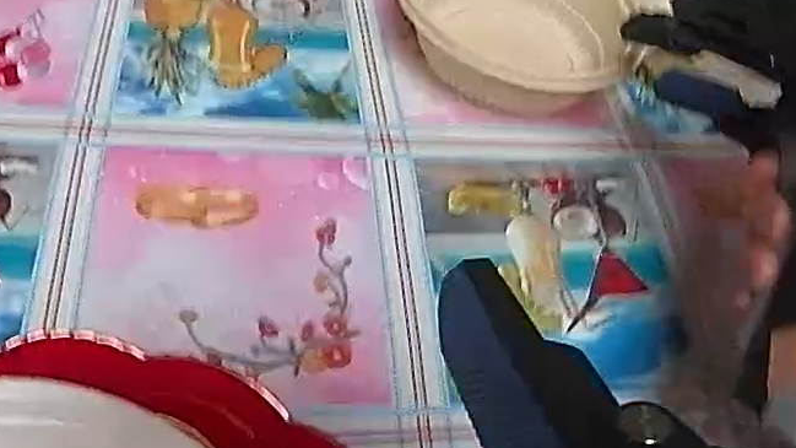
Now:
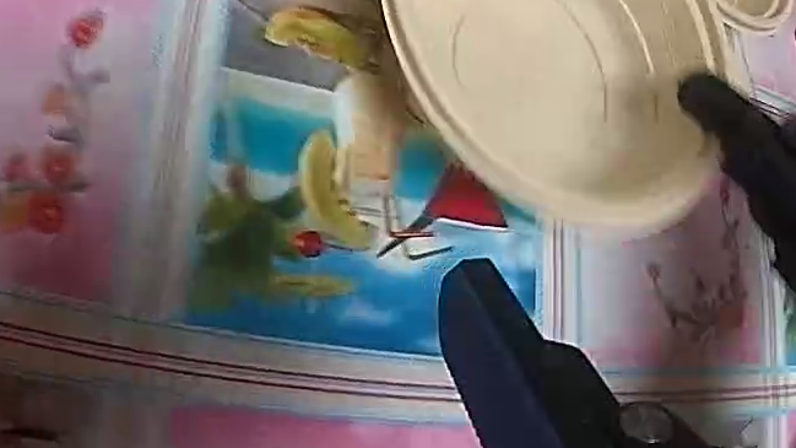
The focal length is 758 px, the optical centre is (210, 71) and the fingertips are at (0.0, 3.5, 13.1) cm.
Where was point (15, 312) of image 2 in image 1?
[332, 423]
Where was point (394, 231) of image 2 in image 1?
[573, 313]
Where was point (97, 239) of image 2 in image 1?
[375, 365]
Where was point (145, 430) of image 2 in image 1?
out of view
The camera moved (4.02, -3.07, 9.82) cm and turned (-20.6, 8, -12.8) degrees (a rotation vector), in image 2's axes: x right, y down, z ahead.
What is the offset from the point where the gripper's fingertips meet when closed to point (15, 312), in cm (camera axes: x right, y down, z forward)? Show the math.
Same point in image 1: (332, 423)
Lens distortion: too large to triangulate
Estimated depth ≈ 19.3 cm
Right of the camera ≈ -5.3 cm
Down from the camera ≈ 6.5 cm
Offset = (right, down, depth) - fingertips = (-5.3, 6.5, 19.3) - (0.0, 3.5, 13.1) = (-5.3, 3.0, 6.2) cm
Would the fingertips close on that exact spot? no
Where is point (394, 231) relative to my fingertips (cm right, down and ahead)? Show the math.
Same point in image 1: (573, 313)
Lens distortion: too large to triangulate
Estimated depth ≈ 23.5 cm
Right of the camera ≈ 5.9 cm
Down from the camera ≈ 5.1 cm
Offset = (right, down, depth) - fingertips = (5.9, 5.1, 23.5) - (0.0, 3.5, 13.1) = (5.9, 1.6, 10.4) cm
Would the fingertips close on that exact spot? no
